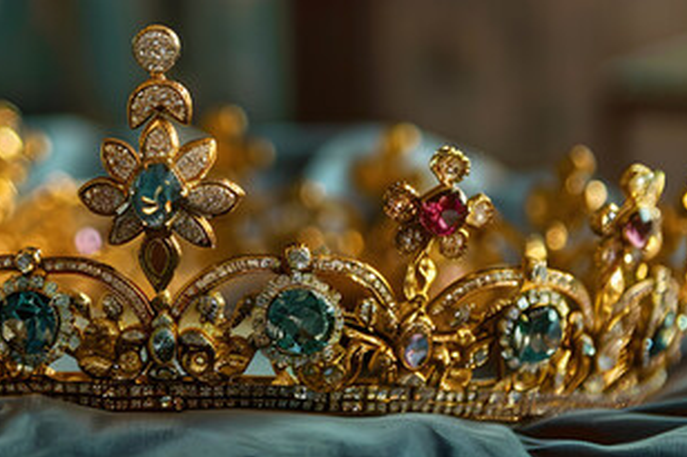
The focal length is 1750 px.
Q: Please give distance of the crown at pixel (199,302) from the central floral ornament at pixel (159,170). (Unit: cm) No need to be exact. Digits only.
A: 2
Q: Could you tell me whether the central floral ornament at pixel (159,170) would fit into a gap 5.1 cm wide? Reply YES or NO.
A: YES
Q: How far does the camera sit from the crown at pixel (199,302) (cm)? No need to be exact. Digits only.
A: 29
Q: What is the longest measurement of the central floral ornament at pixel (159,170) (cm)? No need to be exact. Digits only.
A: 4
